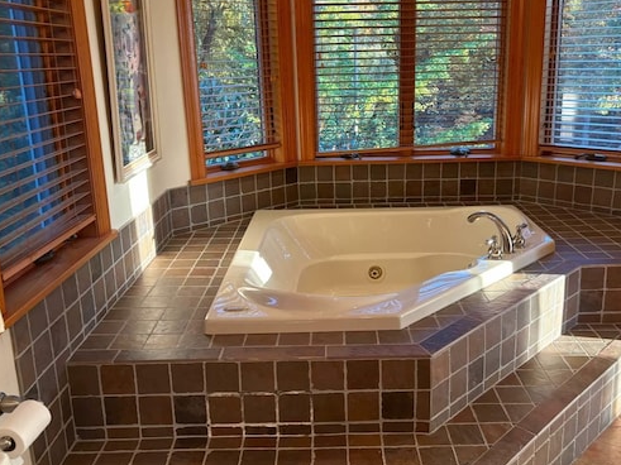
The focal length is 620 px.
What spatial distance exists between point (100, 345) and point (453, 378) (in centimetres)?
122

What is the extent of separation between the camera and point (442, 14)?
11.9 feet

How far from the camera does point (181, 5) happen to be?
3.12m

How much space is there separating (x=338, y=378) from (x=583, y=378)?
0.99 metres

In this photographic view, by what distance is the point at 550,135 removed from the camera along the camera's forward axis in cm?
370

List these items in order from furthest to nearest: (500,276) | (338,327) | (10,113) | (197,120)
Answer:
(197,120) > (500,276) > (338,327) > (10,113)

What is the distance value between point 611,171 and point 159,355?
2.65 meters

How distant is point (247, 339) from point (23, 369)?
0.70 meters

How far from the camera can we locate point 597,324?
283cm

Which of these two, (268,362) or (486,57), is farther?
(486,57)

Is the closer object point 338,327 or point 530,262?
point 338,327

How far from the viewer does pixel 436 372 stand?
206cm

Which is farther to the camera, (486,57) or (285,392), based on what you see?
(486,57)

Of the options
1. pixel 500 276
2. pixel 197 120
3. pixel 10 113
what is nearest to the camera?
pixel 10 113

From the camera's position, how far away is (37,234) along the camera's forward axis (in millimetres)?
2020

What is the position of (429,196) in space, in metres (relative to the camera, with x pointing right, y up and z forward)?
(0.74, 0.22, 3.83)

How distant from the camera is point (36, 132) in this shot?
1.97m

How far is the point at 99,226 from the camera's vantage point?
7.84 feet

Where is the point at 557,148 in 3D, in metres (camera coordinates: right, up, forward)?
(1.49, 0.51, 3.68)

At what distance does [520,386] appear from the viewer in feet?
7.63

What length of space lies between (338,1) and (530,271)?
192cm

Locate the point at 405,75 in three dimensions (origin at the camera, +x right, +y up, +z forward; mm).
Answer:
(572, 950, 3705)

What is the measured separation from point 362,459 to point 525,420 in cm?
58
